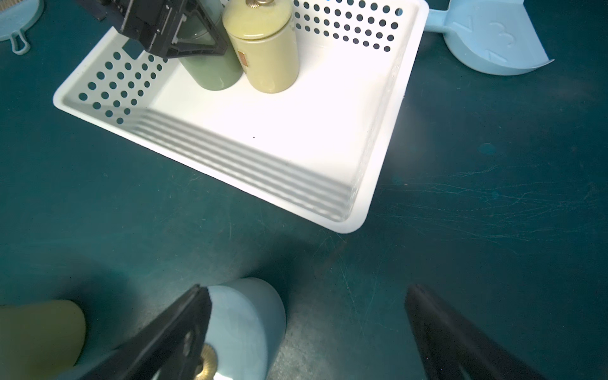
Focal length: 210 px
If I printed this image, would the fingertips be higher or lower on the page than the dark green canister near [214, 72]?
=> lower
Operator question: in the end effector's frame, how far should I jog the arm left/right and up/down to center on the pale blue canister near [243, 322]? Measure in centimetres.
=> 4.2 cm to the left and 5.8 cm down
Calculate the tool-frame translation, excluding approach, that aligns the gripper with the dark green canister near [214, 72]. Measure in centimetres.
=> 12.2 cm to the left and 8.3 cm up
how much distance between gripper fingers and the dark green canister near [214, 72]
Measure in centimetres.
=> 29.1 cm
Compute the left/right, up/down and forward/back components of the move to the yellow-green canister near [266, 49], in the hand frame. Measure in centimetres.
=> 4.4 cm to the left, 10.5 cm up and 21.6 cm forward
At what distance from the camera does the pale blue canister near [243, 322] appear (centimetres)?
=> 14.6 cm
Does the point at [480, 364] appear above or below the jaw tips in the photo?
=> below
